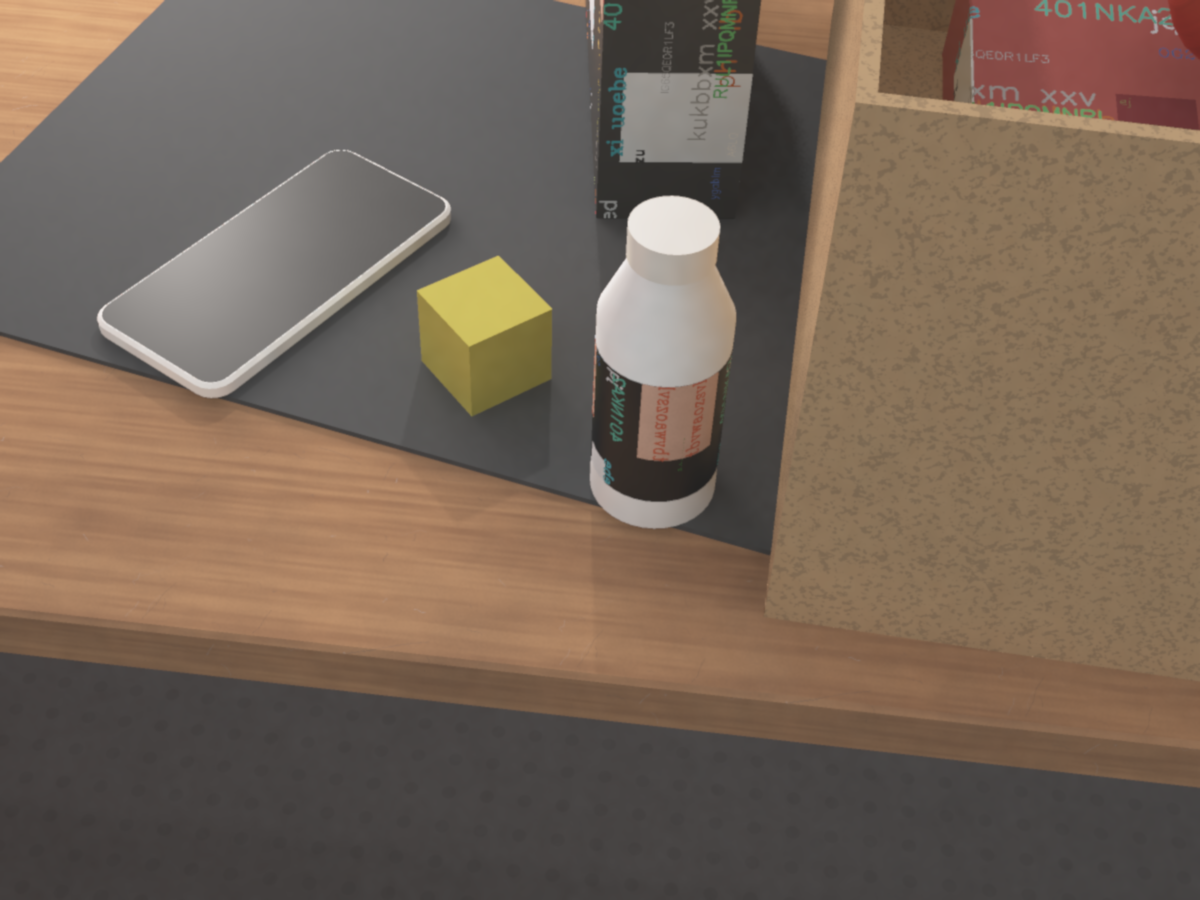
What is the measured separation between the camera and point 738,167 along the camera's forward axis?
69.6 cm

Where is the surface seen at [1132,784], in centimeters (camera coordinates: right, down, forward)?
(47.4, 29.8, 141.2)

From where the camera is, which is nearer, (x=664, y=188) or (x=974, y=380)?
(x=974, y=380)

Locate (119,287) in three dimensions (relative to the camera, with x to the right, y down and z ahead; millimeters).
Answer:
(-204, -69, 673)

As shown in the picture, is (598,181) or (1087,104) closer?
(1087,104)

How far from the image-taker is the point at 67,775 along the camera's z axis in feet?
4.541

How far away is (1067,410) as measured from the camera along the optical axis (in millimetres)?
473

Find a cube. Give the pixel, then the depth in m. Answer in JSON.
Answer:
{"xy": [485, 334], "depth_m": 0.605}

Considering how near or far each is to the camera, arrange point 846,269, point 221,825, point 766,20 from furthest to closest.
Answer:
point 221,825
point 766,20
point 846,269

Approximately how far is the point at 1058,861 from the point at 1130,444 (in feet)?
3.200

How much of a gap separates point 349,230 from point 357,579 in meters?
0.185

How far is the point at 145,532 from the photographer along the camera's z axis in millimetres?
587

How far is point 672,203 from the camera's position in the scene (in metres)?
0.524

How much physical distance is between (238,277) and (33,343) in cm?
8.7

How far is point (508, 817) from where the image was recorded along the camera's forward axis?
53.93 inches

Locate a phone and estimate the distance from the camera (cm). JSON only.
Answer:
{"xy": [273, 272], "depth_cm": 67.1}

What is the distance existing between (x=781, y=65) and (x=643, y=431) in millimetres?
320

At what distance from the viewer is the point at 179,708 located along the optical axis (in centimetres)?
143.4

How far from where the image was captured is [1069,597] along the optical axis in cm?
53.5
